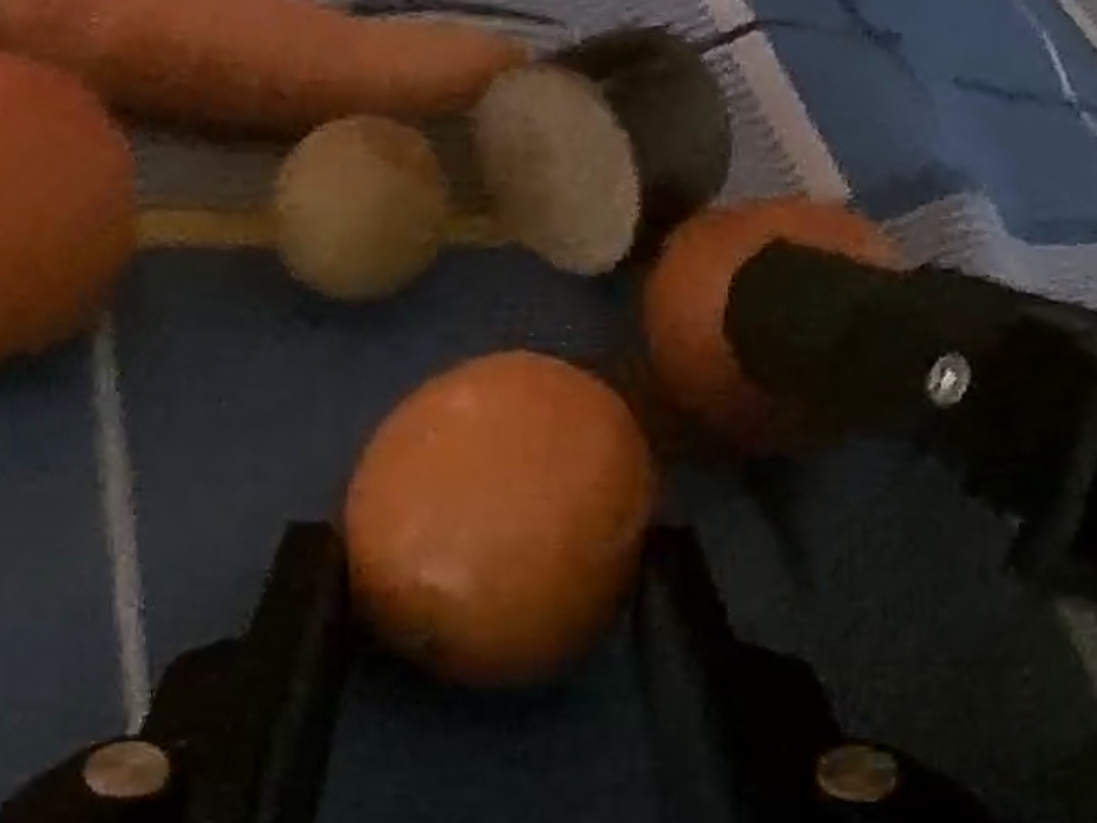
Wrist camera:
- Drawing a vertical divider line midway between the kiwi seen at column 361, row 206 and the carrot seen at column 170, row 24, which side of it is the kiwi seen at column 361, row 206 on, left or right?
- right
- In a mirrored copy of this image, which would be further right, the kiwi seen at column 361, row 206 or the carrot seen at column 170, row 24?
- the carrot
